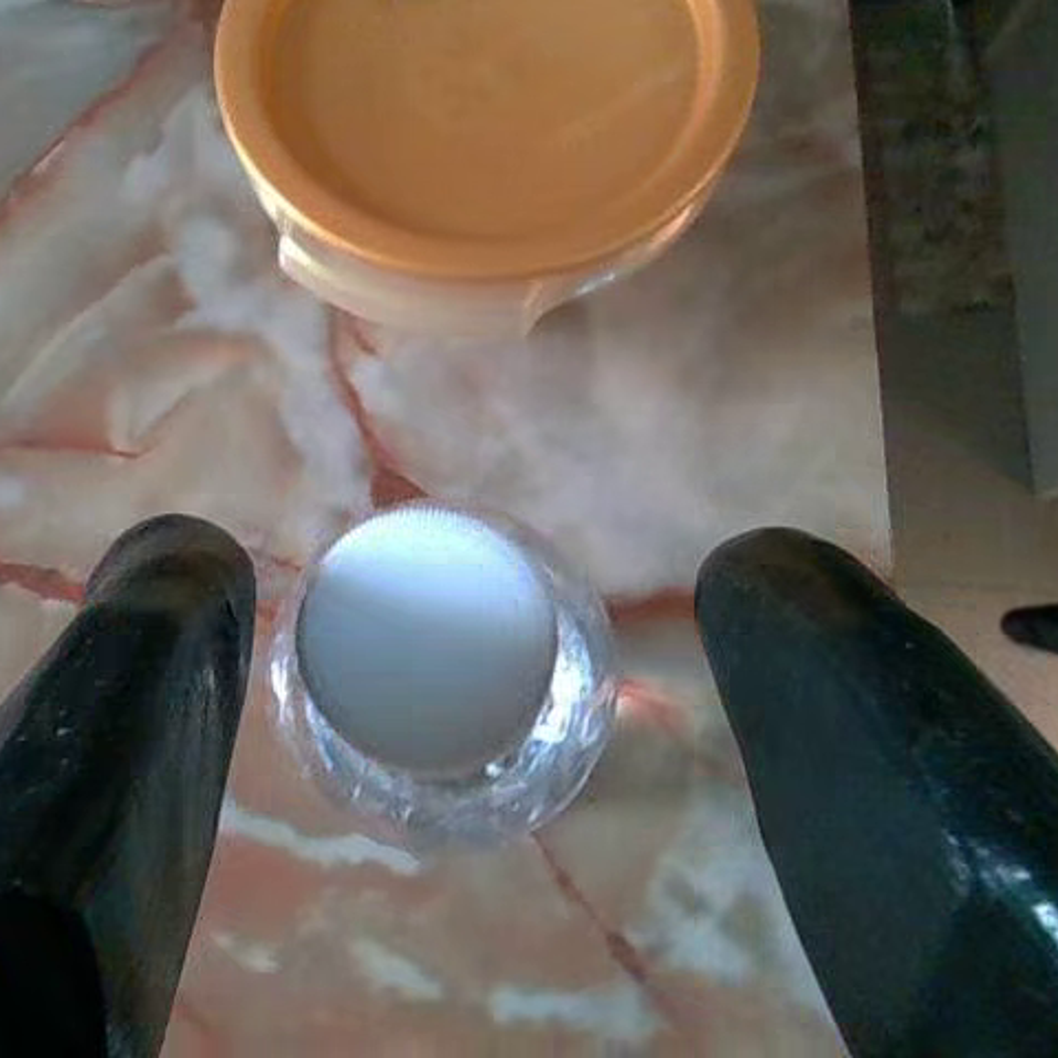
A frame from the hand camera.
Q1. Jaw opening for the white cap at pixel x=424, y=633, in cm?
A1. 3.0 cm

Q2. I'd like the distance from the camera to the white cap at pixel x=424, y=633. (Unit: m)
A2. 0.103 m

